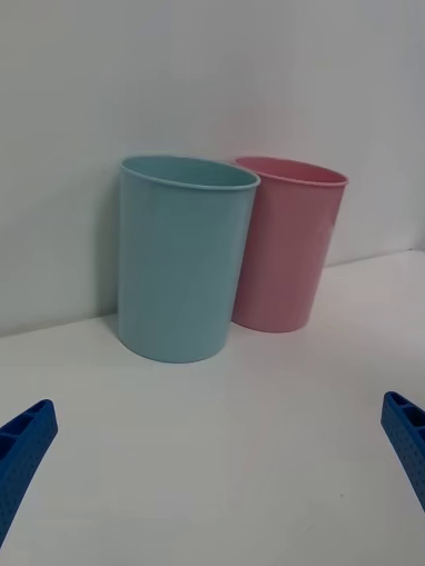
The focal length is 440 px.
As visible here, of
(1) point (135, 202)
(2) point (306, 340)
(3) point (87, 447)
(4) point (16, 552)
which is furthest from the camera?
(2) point (306, 340)

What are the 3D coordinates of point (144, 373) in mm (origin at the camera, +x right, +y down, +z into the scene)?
(-81, 107, 522)

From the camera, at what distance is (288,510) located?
37.0cm

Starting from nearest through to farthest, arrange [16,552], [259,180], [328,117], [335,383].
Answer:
[16,552], [259,180], [335,383], [328,117]

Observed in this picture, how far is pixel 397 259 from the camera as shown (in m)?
0.998

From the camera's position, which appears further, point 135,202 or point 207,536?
point 135,202

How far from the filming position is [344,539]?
1.148 feet

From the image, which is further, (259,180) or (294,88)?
(294,88)

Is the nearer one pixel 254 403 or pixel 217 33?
pixel 254 403

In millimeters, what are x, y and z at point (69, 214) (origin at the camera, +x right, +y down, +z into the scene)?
(-175, -85, 540)

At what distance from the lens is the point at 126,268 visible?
517mm

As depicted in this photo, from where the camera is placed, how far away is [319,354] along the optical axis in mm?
604

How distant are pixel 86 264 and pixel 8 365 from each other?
0.517ft

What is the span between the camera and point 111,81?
50.3 cm

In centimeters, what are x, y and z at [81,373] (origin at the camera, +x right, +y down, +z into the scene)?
(-15.1, 10.4, 50.9)

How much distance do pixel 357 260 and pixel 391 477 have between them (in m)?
0.612

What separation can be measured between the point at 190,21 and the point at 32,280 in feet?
1.213

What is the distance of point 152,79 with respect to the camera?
1.734 feet

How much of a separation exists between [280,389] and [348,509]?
0.544 feet

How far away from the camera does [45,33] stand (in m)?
0.446

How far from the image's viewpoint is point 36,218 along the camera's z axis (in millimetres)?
519

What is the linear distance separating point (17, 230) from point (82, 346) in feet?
0.526

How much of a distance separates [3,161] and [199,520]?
0.408 m
